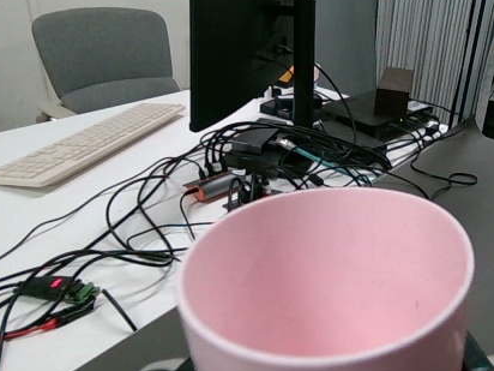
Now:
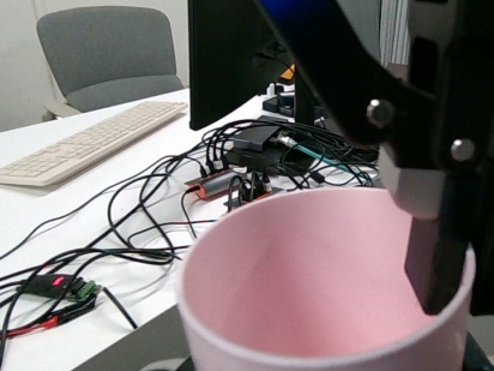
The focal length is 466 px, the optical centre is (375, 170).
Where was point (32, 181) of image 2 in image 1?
[29, 183]
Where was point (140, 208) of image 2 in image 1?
[139, 210]
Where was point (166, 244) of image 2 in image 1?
[164, 246]
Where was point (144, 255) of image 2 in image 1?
[143, 256]
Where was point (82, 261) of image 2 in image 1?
[80, 262]
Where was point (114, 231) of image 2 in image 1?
[112, 232]
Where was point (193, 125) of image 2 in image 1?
[193, 127]
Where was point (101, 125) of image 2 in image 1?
[98, 126]
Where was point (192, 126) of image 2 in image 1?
[192, 128]
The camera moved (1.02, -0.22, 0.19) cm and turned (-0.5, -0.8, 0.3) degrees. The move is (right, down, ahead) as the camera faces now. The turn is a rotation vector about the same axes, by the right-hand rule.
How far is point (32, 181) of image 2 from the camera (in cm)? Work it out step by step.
Match in image 1: (29, 183)
Lens distortion: small
Corrected for the turn = (29, 183) rotated by (0.5, 0.8, -0.3) degrees = (39, 181)
Parallax in x = 39 − 32 = 7 px, too small to triangulate
Depth by eye ≈ 79.3 cm
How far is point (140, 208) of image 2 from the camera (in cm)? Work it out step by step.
Match in image 1: (139, 210)
Lens distortion: small
Corrected for the turn = (139, 210) rotated by (0.5, 0.8, -0.3) degrees = (147, 207)
Parallax in x = 147 − 140 = 7 px, too small to triangulate
Depth by eye ≈ 77.6 cm
